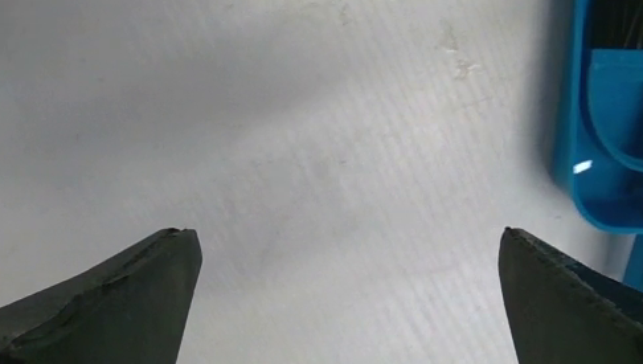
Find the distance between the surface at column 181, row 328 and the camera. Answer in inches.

That's 5.6in.

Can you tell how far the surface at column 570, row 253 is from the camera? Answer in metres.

Somewhere near 0.266m.

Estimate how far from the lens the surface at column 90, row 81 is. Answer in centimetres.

Estimated at 20.1cm.

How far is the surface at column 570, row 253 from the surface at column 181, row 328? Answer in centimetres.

19.5cm

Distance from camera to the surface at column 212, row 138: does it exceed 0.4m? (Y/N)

N.

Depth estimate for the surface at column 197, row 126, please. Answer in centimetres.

Depth: 21.3cm.

